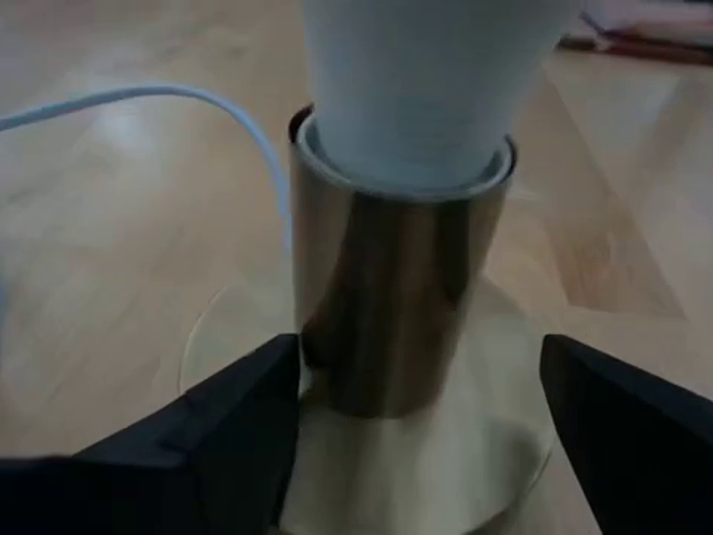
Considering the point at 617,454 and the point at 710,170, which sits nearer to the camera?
the point at 617,454

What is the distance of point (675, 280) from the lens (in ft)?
0.607

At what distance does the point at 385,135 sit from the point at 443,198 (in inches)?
0.54

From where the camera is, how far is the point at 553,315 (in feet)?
0.548

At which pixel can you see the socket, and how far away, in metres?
(397, 314), 0.096 metres

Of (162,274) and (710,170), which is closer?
(162,274)

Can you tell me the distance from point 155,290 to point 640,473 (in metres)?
0.148

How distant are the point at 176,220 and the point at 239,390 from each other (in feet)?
0.436

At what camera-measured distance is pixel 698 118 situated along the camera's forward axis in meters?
0.307

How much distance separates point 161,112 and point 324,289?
204mm

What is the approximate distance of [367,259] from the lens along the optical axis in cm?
8.7

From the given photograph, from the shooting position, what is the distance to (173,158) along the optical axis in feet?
0.738

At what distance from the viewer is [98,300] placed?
16.0 centimetres

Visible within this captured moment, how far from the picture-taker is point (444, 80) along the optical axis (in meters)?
0.064

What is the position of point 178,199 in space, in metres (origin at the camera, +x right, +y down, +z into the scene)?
(-0.073, -0.028, 0.202)

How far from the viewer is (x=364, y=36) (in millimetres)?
62

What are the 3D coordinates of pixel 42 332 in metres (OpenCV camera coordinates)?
(-0.096, 0.020, 0.150)

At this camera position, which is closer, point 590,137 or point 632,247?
point 632,247
